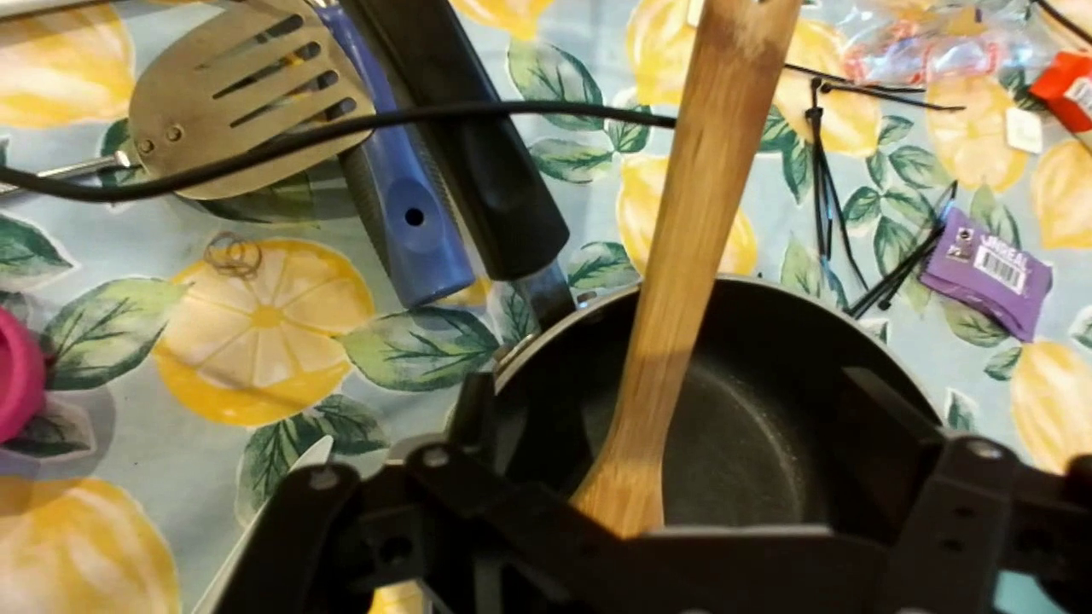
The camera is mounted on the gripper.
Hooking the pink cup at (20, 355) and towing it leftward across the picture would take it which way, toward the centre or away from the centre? away from the centre
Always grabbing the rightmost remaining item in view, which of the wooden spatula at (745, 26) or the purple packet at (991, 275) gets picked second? the wooden spatula
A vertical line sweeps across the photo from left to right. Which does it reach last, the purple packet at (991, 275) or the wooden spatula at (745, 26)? the purple packet
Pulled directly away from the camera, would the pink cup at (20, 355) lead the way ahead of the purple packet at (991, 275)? no
